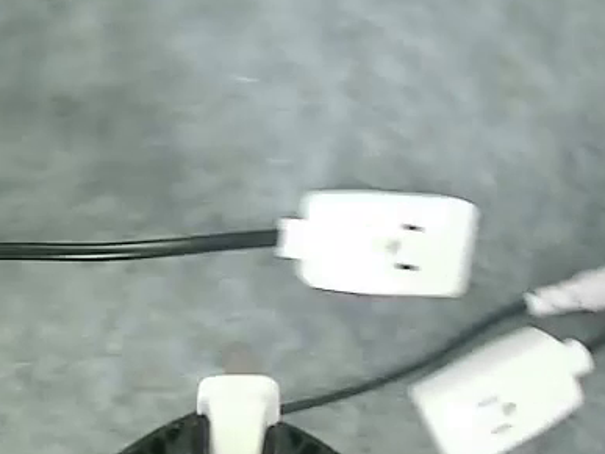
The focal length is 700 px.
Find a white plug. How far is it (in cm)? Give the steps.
Pixel: (357, 241)
Edge pixels: (280, 237), (472, 249)
Span in pixels = √((472 - 280)² + (249 - 237)²) = 192 px
Actual span ≈ 6.0 cm
Depth = focal length · actual span / span in pixels = 700 · 6.0 / 192 = 21.9 cm
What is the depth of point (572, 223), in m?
0.24
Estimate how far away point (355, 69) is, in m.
0.22
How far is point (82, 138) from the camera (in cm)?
21.6
